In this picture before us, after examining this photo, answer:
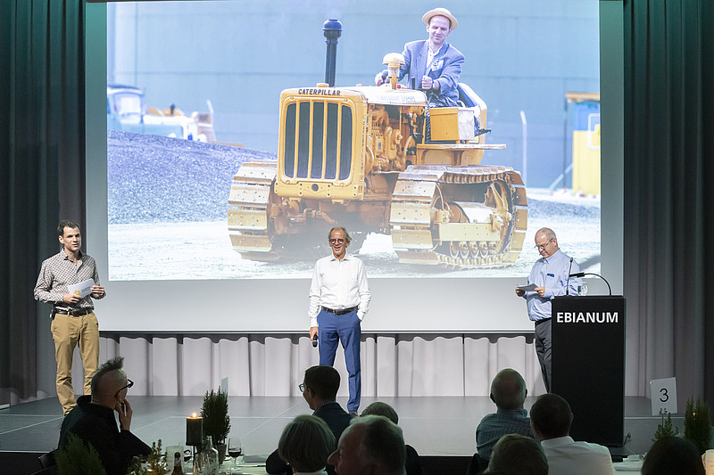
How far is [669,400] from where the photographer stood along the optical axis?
4.16m

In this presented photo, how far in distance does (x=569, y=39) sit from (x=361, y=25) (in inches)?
68.8

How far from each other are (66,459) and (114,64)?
5.52m

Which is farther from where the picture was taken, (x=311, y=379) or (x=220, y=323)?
(x=220, y=323)

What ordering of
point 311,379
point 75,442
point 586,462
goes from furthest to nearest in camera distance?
point 311,379
point 586,462
point 75,442

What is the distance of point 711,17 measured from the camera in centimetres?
647

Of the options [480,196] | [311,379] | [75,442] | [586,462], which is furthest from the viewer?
[480,196]

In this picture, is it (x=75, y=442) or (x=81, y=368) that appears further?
(x=81, y=368)

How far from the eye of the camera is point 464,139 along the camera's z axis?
676 centimetres

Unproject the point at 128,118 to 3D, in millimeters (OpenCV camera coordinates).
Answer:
(-1979, -1038, 6969)

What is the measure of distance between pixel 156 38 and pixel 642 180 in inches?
169

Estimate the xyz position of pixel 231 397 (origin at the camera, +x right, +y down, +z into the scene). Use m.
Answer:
(-1.06, 1.36, 6.81)

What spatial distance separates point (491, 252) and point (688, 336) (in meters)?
1.73

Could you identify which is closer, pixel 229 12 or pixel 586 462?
pixel 586 462

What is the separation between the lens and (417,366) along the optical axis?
6801 millimetres

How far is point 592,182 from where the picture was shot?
6758 millimetres

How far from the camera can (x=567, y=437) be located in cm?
266

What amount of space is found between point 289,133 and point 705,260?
3596 millimetres

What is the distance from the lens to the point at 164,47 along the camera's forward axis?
6934mm

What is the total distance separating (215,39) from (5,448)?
3738mm

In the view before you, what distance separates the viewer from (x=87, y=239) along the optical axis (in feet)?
23.1

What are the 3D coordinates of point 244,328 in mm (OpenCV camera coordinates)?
(-964, 777, 6852)

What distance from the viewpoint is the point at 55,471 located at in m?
2.63
